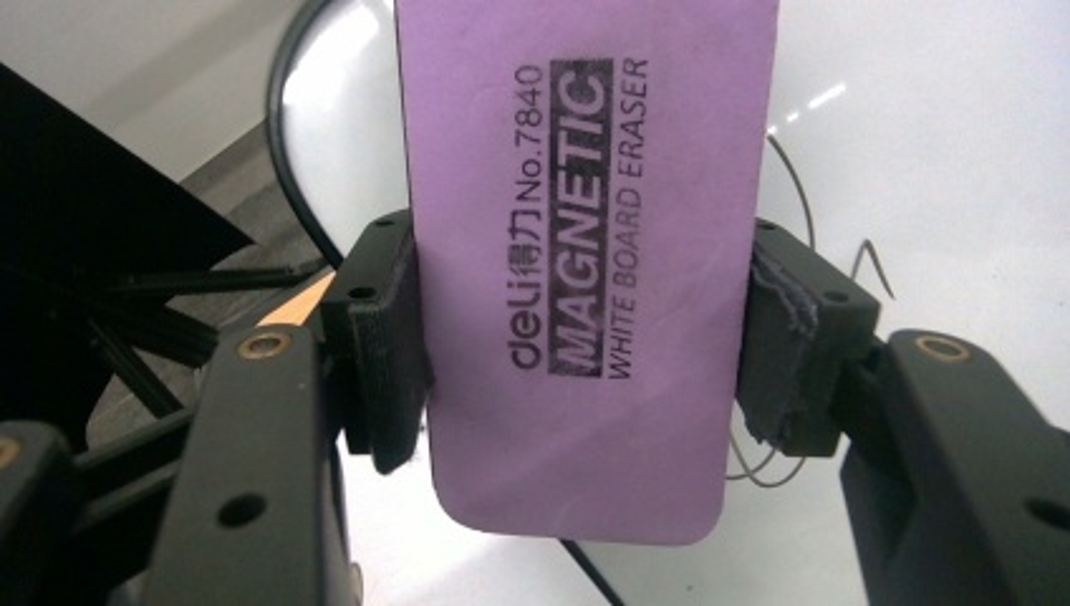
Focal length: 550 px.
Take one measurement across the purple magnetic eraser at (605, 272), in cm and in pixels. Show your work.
Actual size ≈ 5.6 cm
Endpoints: (422, 272), (745, 272)
Size in pixels = 745 - 422 = 323 px
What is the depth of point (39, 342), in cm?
107.9
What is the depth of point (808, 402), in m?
0.084
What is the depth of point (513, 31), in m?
0.084
